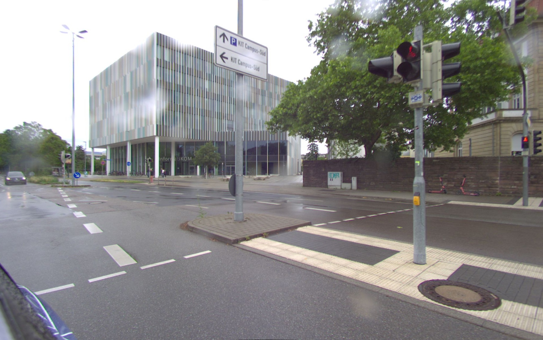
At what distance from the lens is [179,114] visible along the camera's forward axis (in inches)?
2335

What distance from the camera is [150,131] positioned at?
56.2 metres

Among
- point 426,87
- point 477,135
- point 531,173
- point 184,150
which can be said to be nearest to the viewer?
point 426,87

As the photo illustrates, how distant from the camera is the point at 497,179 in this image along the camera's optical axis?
1647cm

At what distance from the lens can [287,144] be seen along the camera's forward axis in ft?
209

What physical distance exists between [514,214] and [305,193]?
11.8m

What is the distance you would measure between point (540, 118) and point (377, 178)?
59.3 feet

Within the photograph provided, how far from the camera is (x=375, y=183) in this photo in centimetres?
2098

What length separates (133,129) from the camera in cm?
6235

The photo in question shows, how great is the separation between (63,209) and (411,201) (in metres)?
16.6

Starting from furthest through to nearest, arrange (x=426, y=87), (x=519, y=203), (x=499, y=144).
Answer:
(x=499, y=144) > (x=519, y=203) > (x=426, y=87)

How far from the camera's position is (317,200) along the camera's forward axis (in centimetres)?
1518

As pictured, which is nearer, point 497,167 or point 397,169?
point 497,167

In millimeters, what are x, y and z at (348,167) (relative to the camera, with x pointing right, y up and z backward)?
(6456, 84, -22405)

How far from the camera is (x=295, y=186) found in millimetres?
27681

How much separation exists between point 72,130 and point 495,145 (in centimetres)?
3987

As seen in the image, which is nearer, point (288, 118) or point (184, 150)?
point (288, 118)

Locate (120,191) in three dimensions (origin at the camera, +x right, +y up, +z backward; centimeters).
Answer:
(-1107, -168, -2125)

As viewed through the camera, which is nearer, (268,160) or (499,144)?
(499,144)

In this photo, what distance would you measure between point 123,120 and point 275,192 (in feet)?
191

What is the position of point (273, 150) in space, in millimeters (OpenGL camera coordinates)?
(1399, 4082, -63532)

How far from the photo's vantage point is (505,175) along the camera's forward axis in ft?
53.1

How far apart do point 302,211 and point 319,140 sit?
68.8 ft
